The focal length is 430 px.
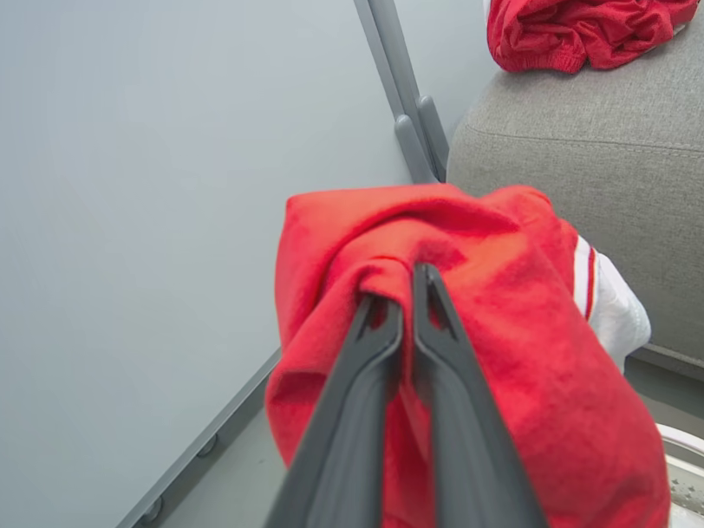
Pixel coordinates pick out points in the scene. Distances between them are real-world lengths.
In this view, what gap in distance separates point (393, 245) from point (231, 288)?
50.5 centimetres

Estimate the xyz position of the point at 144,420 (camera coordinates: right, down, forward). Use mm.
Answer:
(-256, 193, 547)

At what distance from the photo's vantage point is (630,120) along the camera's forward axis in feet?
1.072

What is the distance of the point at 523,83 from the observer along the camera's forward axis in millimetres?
417

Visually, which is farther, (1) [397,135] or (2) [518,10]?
(1) [397,135]

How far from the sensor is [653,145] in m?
0.311

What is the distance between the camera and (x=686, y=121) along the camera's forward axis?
300mm

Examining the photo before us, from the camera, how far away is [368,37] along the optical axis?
640 millimetres

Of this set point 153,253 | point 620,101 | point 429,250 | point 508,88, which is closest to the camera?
point 429,250

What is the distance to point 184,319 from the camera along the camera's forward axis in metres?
0.551

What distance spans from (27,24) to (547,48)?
0.469 meters

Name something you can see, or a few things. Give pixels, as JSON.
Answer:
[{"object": "bright red garment", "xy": [532, 347]}]

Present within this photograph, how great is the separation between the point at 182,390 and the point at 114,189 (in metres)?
0.270

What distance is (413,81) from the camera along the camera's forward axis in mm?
722

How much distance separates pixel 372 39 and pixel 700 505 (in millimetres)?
695

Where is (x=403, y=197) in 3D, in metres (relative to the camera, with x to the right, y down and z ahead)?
(0.015, -0.020, 0.123)

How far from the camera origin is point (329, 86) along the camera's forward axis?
2.002 ft

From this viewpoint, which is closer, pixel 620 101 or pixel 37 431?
pixel 620 101
